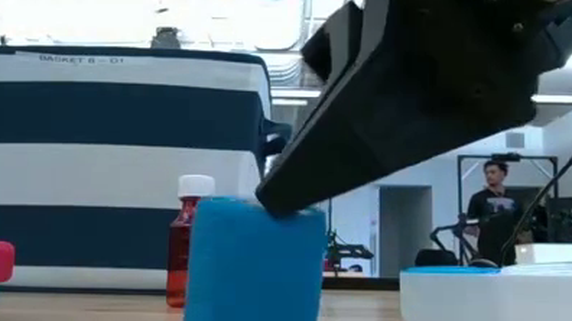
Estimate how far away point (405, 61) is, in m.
0.146
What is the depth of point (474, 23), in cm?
12.7
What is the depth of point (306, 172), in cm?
14.8
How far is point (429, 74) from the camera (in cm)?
14.8
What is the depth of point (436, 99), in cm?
14.8
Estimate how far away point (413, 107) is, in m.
0.148
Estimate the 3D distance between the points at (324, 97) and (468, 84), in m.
0.046
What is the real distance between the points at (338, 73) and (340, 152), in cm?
3.7
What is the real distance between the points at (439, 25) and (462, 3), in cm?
0.8
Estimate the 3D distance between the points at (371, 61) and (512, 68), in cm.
3.9
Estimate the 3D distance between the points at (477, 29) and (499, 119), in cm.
2.7
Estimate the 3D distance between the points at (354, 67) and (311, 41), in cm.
8.0
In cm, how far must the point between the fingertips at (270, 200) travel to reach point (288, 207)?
0.7
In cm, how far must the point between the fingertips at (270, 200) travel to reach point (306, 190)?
1.3
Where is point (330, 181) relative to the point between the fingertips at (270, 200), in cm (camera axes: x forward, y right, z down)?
-0.6, 1.9, -0.6
